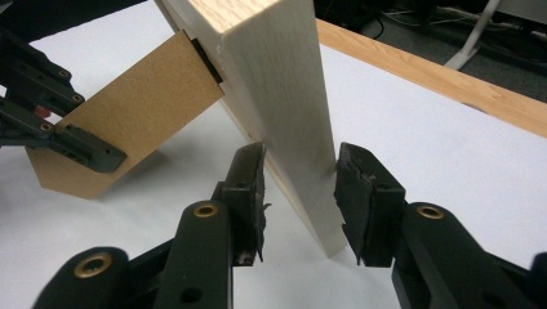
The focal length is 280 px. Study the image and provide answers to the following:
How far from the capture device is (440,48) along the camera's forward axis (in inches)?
61.89

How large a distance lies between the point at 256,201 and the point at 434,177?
0.239 meters

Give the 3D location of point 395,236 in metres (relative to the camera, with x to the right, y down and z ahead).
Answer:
(0.032, 0.022, 0.074)

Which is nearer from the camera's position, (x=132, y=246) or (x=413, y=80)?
(x=132, y=246)

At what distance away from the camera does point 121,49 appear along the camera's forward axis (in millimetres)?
411

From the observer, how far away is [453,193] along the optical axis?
0.246 metres

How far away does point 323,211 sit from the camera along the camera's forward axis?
161mm

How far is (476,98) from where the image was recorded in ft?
1.177

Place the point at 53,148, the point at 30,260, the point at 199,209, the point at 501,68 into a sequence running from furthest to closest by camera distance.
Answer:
the point at 501,68 > the point at 30,260 > the point at 53,148 > the point at 199,209

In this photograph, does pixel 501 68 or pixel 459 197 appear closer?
pixel 459 197

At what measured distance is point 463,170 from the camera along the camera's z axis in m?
0.262

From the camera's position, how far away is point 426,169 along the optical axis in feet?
0.864

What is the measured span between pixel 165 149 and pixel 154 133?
0.089 metres

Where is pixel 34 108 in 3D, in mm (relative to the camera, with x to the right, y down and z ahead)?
(-178, -34, 207)

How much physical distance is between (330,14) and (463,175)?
1.487 metres

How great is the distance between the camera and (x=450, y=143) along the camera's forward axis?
0.283 m

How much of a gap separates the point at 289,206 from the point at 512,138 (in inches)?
9.67

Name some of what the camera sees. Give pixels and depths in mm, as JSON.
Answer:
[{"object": "leg", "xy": [129, 129], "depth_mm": 197}]
